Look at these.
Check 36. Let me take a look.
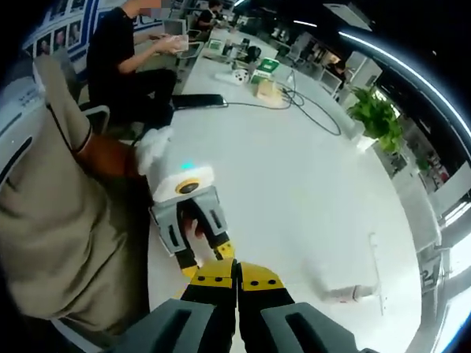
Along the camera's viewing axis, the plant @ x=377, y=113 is 508 millimeters out.
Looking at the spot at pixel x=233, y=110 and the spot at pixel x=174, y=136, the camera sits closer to the spot at pixel x=174, y=136.
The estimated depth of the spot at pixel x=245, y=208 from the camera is 308 millimeters.
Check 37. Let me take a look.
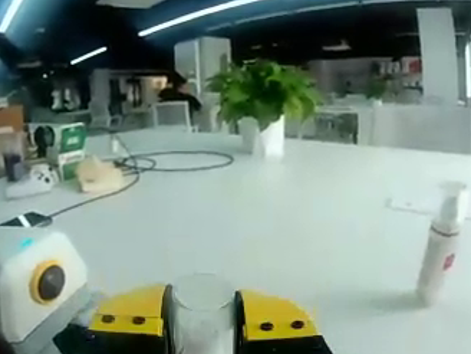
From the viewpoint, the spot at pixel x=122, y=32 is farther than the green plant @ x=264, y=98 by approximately 3718 millimeters.
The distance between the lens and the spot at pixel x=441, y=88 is 3806 millimeters.
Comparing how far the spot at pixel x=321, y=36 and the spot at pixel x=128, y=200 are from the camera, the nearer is the spot at pixel x=128, y=200.
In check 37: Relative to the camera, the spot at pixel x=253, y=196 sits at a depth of 631 millimeters.
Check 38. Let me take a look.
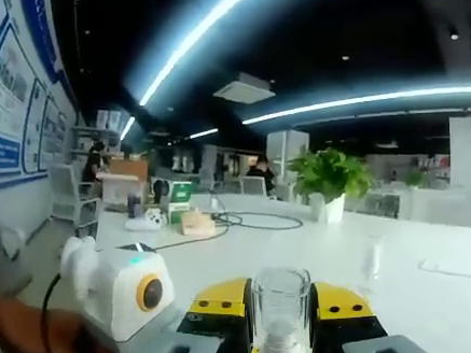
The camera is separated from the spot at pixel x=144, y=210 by 817 millimeters.
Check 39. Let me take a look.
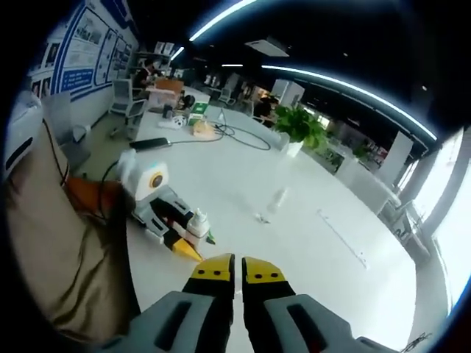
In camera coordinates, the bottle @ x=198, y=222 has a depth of 192 millimeters.
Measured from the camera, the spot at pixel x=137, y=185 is 188 millimeters away.
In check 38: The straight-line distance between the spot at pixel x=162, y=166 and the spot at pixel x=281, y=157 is 3054 millimeters.
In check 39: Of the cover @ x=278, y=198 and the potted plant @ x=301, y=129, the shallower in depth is the cover.
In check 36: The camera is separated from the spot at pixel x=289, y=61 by 4004 millimeters.
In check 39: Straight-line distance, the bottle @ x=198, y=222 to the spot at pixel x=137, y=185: 107 millimeters.
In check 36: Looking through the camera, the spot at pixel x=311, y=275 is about 261 millimeters away.
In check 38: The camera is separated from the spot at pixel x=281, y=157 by 5231 millimeters.
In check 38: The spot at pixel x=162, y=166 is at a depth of 5758 millimeters.
